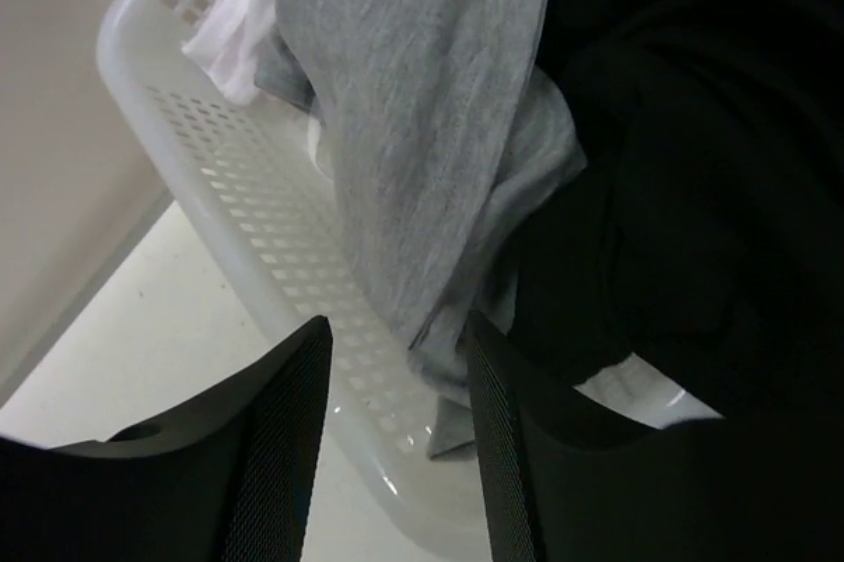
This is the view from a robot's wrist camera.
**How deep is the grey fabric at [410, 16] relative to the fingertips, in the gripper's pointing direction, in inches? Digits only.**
3.8

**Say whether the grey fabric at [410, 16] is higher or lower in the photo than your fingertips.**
higher

